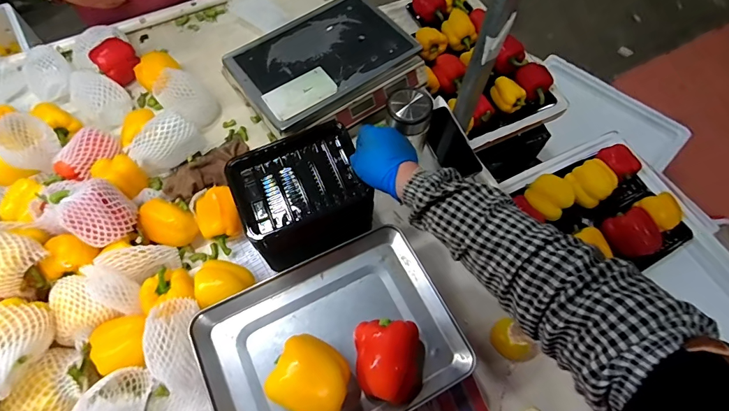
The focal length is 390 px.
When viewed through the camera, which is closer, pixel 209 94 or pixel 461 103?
pixel 461 103

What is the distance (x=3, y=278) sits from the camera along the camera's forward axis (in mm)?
569

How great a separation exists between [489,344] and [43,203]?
2.524ft

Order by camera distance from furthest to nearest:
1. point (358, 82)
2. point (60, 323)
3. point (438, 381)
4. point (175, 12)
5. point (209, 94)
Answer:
point (175, 12) → point (209, 94) → point (358, 82) → point (60, 323) → point (438, 381)

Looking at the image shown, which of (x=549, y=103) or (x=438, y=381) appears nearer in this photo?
(x=438, y=381)

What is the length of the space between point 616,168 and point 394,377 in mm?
858

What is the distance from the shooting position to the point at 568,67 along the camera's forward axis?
1.78 meters

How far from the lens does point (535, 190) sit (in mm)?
934

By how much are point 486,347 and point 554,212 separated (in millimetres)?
420

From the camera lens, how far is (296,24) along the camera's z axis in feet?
2.73

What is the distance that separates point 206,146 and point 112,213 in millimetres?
241

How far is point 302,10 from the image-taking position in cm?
102.7

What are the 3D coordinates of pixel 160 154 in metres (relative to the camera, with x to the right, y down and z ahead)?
(-0.373, -0.094, 0.719)

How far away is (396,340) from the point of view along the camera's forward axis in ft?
1.58

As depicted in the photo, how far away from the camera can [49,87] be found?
0.82 m

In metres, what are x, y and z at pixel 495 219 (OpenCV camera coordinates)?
(0.137, 0.015, 0.412)

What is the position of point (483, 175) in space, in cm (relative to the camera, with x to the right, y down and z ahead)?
(23.4, -5.8, 77.6)

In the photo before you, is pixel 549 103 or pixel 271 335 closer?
pixel 271 335

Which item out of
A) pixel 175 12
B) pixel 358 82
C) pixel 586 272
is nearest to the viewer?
pixel 586 272

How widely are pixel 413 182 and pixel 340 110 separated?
0.35 metres

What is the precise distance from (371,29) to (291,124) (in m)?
0.28

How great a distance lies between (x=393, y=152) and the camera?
1.634 feet

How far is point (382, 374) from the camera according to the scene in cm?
46.6
